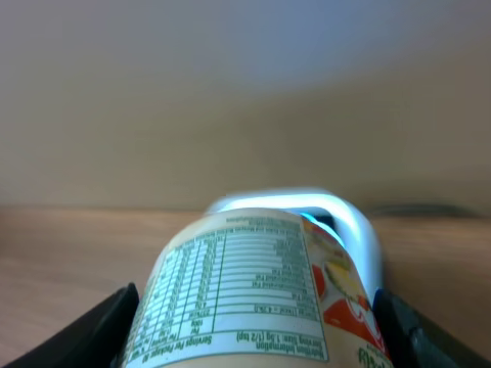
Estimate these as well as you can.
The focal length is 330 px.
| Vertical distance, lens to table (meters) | 0.206 |
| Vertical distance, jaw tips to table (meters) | 0.123 |
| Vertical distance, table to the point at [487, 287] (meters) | 0.000 |
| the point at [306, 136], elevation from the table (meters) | 0.082 |
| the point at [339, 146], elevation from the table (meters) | 0.070 |
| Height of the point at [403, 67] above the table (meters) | 0.116 |
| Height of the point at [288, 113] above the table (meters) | 0.101 |
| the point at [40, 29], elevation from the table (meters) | 0.192 |
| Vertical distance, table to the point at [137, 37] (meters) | 0.167 |
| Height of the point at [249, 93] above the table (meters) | 0.119 |
